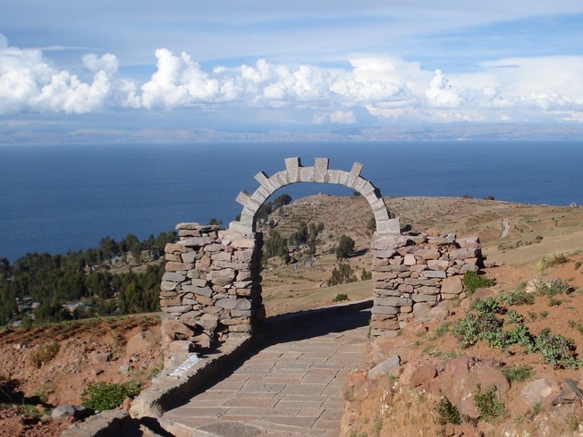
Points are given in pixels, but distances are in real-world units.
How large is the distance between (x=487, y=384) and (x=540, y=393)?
0.69 metres

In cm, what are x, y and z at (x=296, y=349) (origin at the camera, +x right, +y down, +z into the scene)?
(11, 266, 1380)

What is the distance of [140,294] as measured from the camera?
2763 centimetres

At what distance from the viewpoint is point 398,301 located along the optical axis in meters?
13.1

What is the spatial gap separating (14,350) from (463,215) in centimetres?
3998

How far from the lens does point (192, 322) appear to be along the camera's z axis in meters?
14.1

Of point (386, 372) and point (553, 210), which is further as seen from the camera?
point (553, 210)

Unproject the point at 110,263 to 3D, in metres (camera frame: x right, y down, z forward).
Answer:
(-14.25, 3.57, 55.52)

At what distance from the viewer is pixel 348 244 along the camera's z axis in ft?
152

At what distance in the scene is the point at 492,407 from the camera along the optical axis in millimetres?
7790

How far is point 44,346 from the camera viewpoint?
1534cm

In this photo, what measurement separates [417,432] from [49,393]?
8178mm

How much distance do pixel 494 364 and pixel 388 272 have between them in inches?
192

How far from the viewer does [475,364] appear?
840cm

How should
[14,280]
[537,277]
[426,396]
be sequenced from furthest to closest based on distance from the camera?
[14,280], [537,277], [426,396]

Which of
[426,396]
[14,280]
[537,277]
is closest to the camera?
[426,396]

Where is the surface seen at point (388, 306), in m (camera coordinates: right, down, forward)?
(1.90, 1.74, 13.25)

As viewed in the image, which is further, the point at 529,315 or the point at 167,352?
the point at 167,352

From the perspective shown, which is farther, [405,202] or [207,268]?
[405,202]

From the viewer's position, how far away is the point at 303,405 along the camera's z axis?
10.6 meters

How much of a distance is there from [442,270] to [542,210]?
1508 inches

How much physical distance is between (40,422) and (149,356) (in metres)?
4.68

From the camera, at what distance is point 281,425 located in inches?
386
